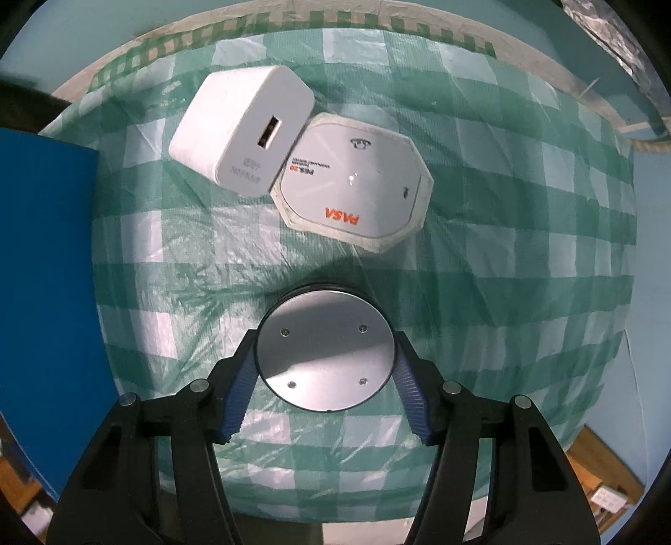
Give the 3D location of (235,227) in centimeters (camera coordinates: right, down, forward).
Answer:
(-4.4, -2.2, 12.2)

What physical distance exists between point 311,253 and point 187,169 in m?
0.082

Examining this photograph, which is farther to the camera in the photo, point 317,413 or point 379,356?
point 317,413

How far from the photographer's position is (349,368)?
0.104 metres

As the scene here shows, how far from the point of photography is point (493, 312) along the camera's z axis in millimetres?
125

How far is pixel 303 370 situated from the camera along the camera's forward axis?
0.344 ft

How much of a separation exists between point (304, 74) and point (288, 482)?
273 mm

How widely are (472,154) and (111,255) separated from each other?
0.737ft

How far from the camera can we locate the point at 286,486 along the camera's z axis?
151mm

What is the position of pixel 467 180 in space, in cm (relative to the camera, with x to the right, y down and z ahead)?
(7.5, -4.8, 11.5)

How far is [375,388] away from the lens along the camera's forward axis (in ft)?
0.348

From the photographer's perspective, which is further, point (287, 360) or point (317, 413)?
point (317, 413)

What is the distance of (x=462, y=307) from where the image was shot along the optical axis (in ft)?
0.410

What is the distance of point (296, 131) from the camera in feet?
0.298

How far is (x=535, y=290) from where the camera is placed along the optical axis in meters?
0.122

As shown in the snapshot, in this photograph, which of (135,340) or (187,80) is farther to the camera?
(135,340)

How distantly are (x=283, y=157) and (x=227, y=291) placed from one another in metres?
0.073
